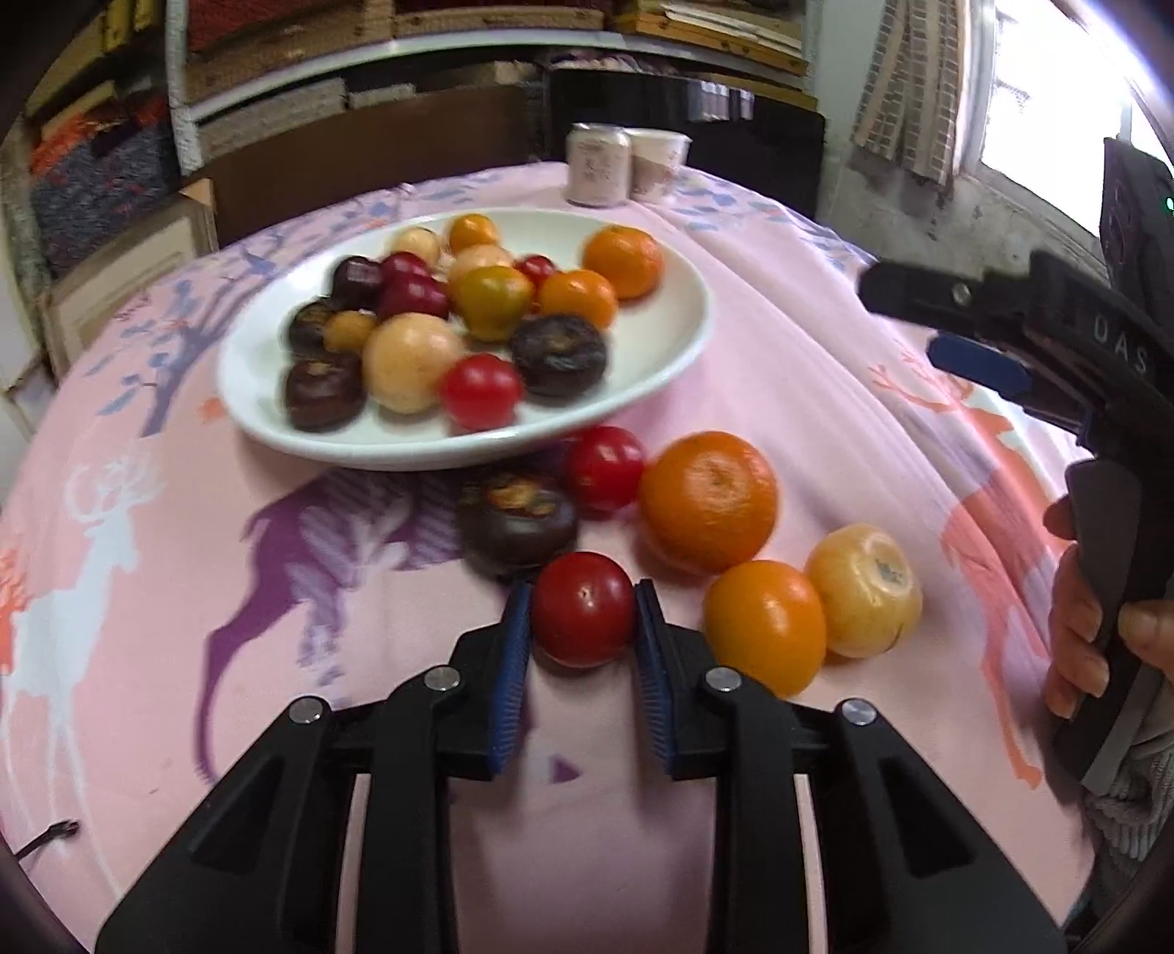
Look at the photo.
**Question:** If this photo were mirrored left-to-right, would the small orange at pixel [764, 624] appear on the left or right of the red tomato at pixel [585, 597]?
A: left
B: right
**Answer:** A: left

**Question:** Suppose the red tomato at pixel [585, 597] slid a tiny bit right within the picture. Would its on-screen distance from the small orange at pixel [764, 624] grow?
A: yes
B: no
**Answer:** B: no

